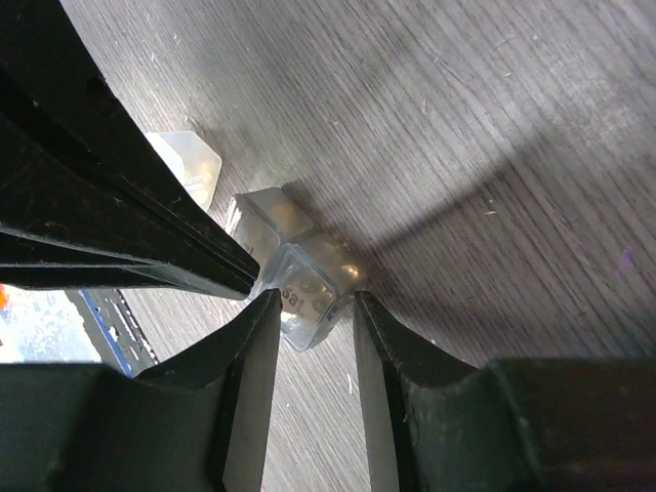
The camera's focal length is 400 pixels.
Query: Give me the depth of the spot at pixel (91, 64). (Unit: millimeters) Roughly is fine. Tell me briefly.
Result: The depth is 90 millimeters.
Query: I'd like the distance from the camera to the spot at pixel (418, 104). (Unit: millimeters) Roughly is fine. Tell me briefly.
Result: It's 119 millimeters away.
Query: Quick one: the spot at pixel (623, 204) or the spot at pixel (142, 41), which is farther out from the camera? Tell me briefly.
Result: My answer is the spot at pixel (142, 41).
Query: Depth comparison between the spot at pixel (232, 166) and the spot at pixel (571, 328): which is farther? Tell me briefly.
Result: Looks like the spot at pixel (232, 166).
Query: What's the straight distance from the spot at pixel (571, 223) over to the spot at pixel (232, 166)? (Unit: millimeters) Roughly is fine. Tell me briefly.
Result: About 134 millimeters.
